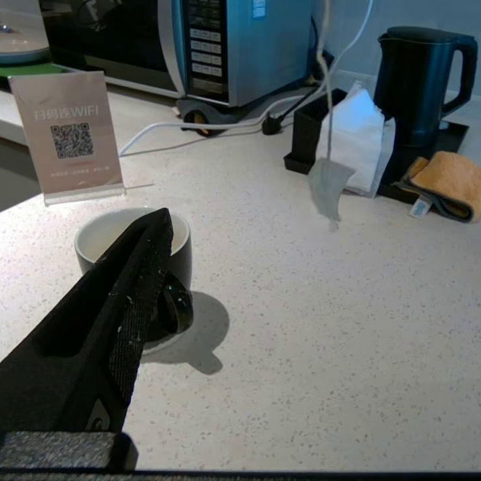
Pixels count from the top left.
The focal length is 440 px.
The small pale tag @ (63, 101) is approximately 10.0 centimeters in width.
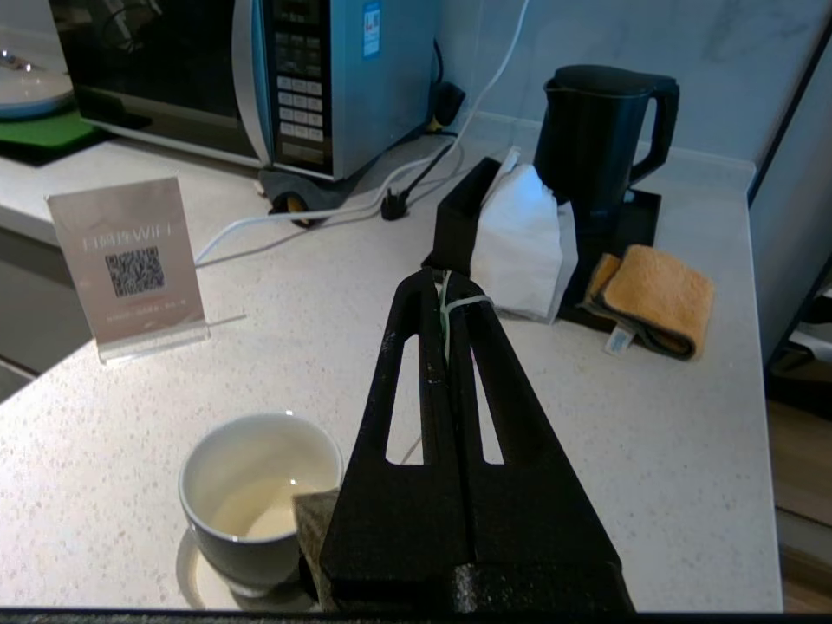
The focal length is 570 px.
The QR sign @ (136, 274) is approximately 4.3 centimeters in width.
